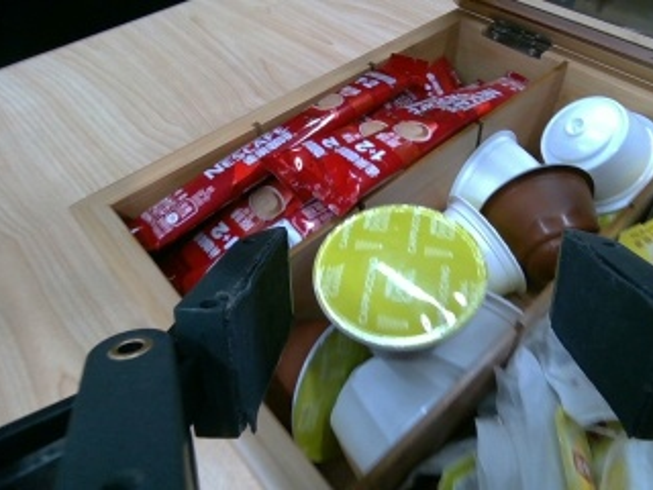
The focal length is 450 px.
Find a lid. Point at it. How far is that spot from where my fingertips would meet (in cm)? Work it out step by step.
Where the fingertips would meet: pixel (422, 270), depth ≈ 11.2 cm
Lid: pixel (398, 266), depth ≈ 13.6 cm
Ahead = object depth - fingertip depth = 13.6 - 11.2 = 2.4 cm
Right of the fingertips ≈ -0.5 cm
Down from the fingertips ≈ 0.0 cm
Total distance = sqrt(ahead^2 + right^2 + down^2) = sqrt(2.4^2 + (-0.5)^2 + 0.0^2) = 2.5 cm
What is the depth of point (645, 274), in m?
0.08
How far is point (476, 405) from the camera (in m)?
0.13
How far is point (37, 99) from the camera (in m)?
0.35
